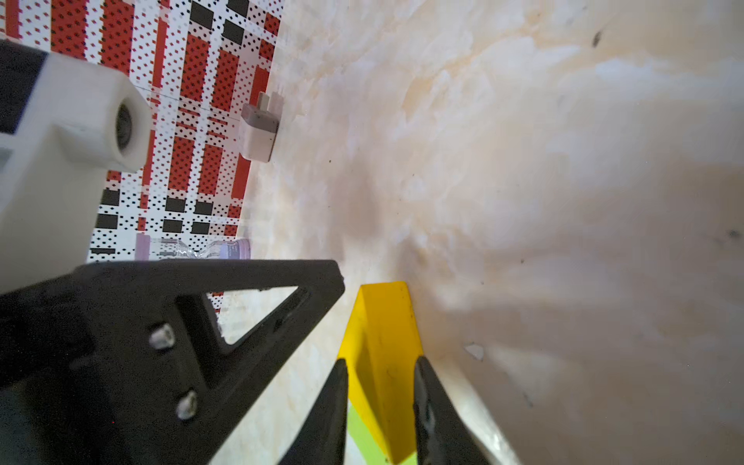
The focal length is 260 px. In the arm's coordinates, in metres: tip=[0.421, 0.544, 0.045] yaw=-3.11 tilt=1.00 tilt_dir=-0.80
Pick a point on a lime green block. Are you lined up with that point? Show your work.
Lime green block: pixel (362, 435)
Where the gripper would land if lowered straight down: (374, 377)
Error right in the image ≈ -0.013 m
Error up in the image ≈ -0.024 m
Image right, in the arm's axes = (cos(yaw), sin(yaw)) = (cos(-3.11), sin(-3.11)) = (-1.000, -0.032)
Image up, in the arm's axes = (-sin(yaw), cos(yaw)) = (0.032, -1.000)
Move = error right * image right + error up * image up = -0.013 * (-1.000, -0.032) + (-0.024) * (0.032, -1.000) = (0.012, 0.024) m
New position = tip + move = (0.421, 0.544) + (0.012, 0.024) = (0.433, 0.568) m
Length of the move = sqrt(0.012^2 + 0.024^2) = 0.027 m
Lined up (within 0.02 m)? 0.027 >= 0.02, so no
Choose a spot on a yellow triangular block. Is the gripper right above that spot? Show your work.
Yellow triangular block: pixel (383, 322)
Where the gripper would land if lowered straight down: (374, 377)
Error right in the image ≈ -0.002 m
Error up in the image ≈ 0.017 m
Image right, in the arm's axes = (cos(yaw), sin(yaw)) = (cos(-3.11), sin(-3.11)) = (-1.000, -0.032)
Image up, in the arm's axes = (-sin(yaw), cos(yaw)) = (0.032, -1.000)
Move = error right * image right + error up * image up = -0.002 * (-1.000, -0.032) + 0.017 * (0.032, -1.000) = (0.003, -0.017) m
New position = tip + move = (0.421, 0.544) + (0.003, -0.017) = (0.424, 0.527) m
Length of the move = sqrt(0.003^2 + (-0.017)^2) = 0.017 m
Lined up (within 0.02 m)? 0.017 < 0.02, so yes
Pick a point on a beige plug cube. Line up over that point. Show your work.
Beige plug cube: pixel (260, 129)
Where the gripper would land if lowered straight down: (374, 377)
Error right in the image ≈ -0.169 m
Error up in the image ≈ 0.170 m
Image right, in the arm's axes = (cos(yaw), sin(yaw)) = (cos(-3.11), sin(-3.11)) = (-1.000, -0.032)
Image up, in the arm's axes = (-sin(yaw), cos(yaw)) = (0.032, -1.000)
Move = error right * image right + error up * image up = -0.169 * (-1.000, -0.032) + 0.170 * (0.032, -1.000) = (0.174, -0.165) m
New position = tip + move = (0.421, 0.544) + (0.174, -0.165) = (0.595, 0.379) m
Length of the move = sqrt(0.174^2 + (-0.165)^2) = 0.240 m
Lined up to begin with (within 0.02 m)? 0.240 >= 0.02, so no
